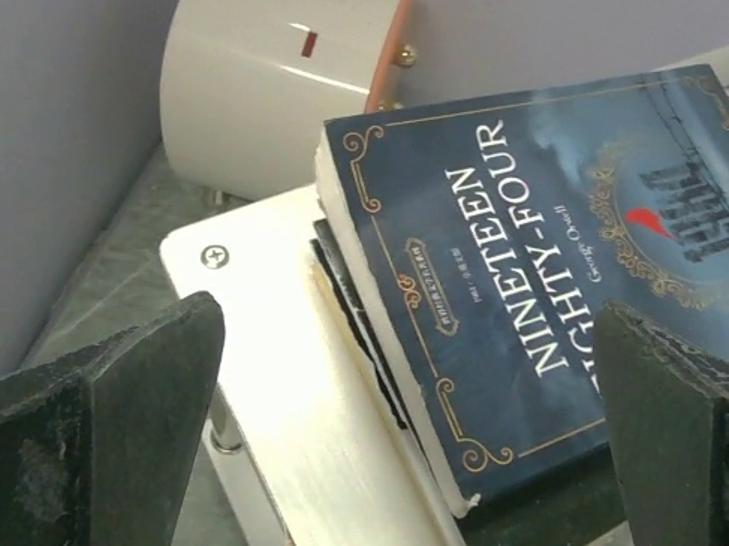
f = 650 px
How far are the tips of the gripper jaws from the blue book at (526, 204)? Roughly is fine.
=> Approx. 0.12 meters
